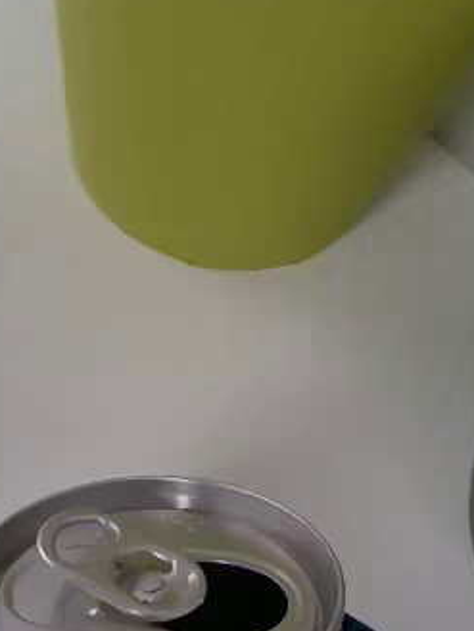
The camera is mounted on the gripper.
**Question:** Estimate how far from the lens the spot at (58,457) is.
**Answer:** ~29.3 cm

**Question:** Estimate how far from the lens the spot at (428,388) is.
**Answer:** ~34.6 cm

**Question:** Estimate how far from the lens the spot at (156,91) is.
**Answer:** ~26.7 cm

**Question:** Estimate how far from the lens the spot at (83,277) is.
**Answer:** ~33.6 cm

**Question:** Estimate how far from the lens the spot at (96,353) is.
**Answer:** ~31.9 cm

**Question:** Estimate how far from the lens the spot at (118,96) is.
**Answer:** ~28.2 cm

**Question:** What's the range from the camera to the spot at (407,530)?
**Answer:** ~31.0 cm

